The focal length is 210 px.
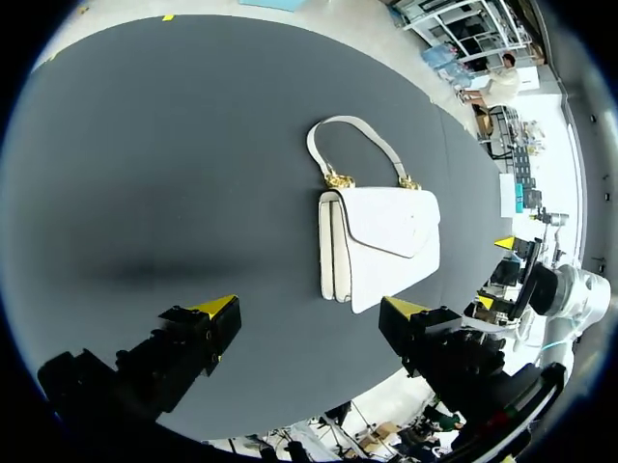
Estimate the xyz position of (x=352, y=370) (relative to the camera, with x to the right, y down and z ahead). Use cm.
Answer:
(8.2, 26.3, 30.8)

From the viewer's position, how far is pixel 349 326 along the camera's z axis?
287 millimetres

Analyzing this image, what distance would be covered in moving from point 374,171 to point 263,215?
17.7 centimetres

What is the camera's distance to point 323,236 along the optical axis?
0.778ft

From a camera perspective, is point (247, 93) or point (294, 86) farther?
point (294, 86)

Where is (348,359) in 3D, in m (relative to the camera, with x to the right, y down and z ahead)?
(0.068, 0.224, 0.297)

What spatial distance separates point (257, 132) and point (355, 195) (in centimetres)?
12.7

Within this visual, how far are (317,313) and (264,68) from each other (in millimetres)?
330

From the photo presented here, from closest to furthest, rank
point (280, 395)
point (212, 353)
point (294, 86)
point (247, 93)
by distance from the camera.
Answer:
point (212, 353) → point (247, 93) → point (294, 86) → point (280, 395)

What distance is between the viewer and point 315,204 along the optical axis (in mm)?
242

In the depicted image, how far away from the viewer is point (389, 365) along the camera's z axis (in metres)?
0.366

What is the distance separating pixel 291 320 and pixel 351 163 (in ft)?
0.724

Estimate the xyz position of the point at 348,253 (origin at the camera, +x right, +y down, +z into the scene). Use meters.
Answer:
(0.040, 0.024, 0.203)

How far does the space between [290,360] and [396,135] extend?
39.6 cm

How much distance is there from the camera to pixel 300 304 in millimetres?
244

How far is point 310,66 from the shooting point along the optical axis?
22.2 cm

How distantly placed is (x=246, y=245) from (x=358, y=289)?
0.128 meters

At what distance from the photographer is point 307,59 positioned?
0.715ft

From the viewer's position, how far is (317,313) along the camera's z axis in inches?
10.12

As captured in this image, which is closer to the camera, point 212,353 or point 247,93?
point 212,353

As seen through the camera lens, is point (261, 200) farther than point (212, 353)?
Yes

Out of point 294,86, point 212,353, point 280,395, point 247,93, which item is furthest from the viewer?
point 280,395

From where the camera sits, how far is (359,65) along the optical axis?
26.2 centimetres
